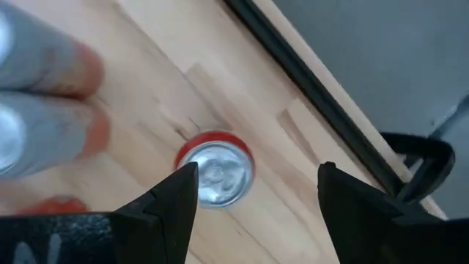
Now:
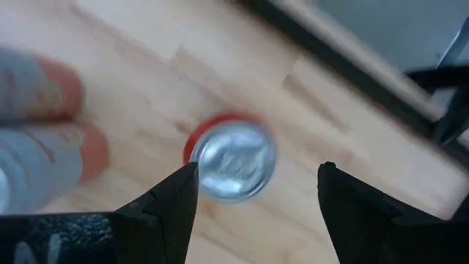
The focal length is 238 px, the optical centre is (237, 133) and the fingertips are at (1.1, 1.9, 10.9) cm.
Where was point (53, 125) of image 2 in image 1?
[69, 101]
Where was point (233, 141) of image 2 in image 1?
[220, 156]
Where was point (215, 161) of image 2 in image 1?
[201, 169]
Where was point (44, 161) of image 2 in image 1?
[55, 132]
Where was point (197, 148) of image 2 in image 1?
[189, 153]
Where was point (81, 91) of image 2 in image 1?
[101, 76]
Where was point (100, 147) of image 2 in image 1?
[103, 130]
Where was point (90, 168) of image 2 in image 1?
[89, 147]
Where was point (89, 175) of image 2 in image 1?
[86, 154]
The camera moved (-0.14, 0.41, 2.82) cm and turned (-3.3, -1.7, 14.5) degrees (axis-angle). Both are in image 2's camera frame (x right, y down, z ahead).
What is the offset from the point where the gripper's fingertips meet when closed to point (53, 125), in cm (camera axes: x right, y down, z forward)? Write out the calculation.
In image 1: (69, 101)
Lens distortion: small
Without the rotation = (69, 101) rotated by (3.3, 1.7, -14.5) degrees = (74, 130)
Parallax in x = 74 - 53 = 21 px
Pixels from centre = 74 - 237 = -163 px
Depth = (focal length · move right - pixels from centre · move ahead) / parallax = (238 · (-0.14) - (-163) · 2.82) / 21 = (-33.32 - (-459.66)) / 21 = 426.34 / 21 = 20.3 cm
Right of the camera ≈ -16.0 cm
Down from the camera ≈ -0.6 cm
Offset = (right, down, depth) - fingertips = (-16.0, -0.6, 20.3) - (1.1, 1.9, 10.9) = (-17.1, -2.5, 9.4) cm
Between the fingers? no
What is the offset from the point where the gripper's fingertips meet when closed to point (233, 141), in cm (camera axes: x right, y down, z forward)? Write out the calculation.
In image 1: (220, 156)
Lens distortion: small
Without the rotation = (220, 156) rotated by (3.3, 1.7, -14.5) degrees = (232, 145)
Parallax in y = 145 - 141 = 4 px, too small to triangulate
Estimated depth ≈ 15.5 cm
Right of the camera = (x - centre x) · depth / focal length = (233 - 237) · 15.5 / 238 = -0.3 cm
Down from the camera = (y - centre y) · depth / focal length = (141 - 133) · 15.5 / 238 = 0.5 cm
Offset = (right, down, depth) - fingertips = (-0.3, 0.5, 15.5) - (1.1, 1.9, 10.9) = (-1.4, -1.4, 4.6) cm
Between the fingers? no
